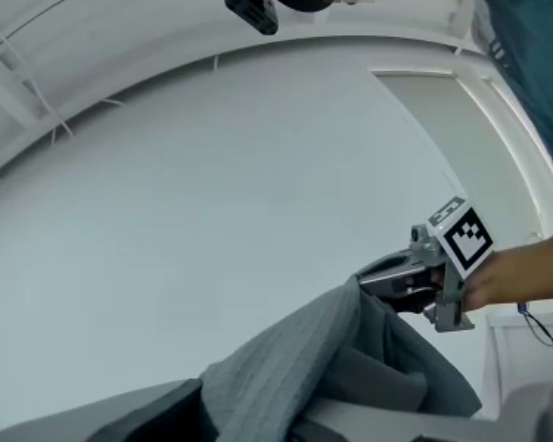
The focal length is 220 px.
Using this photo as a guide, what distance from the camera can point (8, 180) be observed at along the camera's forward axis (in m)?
0.806

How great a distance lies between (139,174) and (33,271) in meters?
0.767

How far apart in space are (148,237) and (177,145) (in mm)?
483

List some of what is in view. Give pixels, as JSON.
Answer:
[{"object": "cloth", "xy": [285, 380]}]

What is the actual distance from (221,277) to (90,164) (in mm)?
942

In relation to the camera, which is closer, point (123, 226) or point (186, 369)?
point (186, 369)

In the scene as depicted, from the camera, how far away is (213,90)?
1.160 meters

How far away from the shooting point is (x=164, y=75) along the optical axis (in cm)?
119.9

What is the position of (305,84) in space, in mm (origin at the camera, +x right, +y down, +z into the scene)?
(198, -766, 1251)

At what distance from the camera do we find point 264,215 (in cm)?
91.5

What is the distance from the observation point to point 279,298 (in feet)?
2.644

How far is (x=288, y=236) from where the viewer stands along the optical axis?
89.6 centimetres

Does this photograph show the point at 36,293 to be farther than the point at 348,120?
No

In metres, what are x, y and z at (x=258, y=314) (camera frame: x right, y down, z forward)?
(-0.053, 0.340, 0.776)

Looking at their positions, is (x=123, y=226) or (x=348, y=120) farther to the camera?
(x=348, y=120)

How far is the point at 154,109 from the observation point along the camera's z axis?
1.079 m

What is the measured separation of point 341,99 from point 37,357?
2068 millimetres

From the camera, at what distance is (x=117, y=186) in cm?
88.8
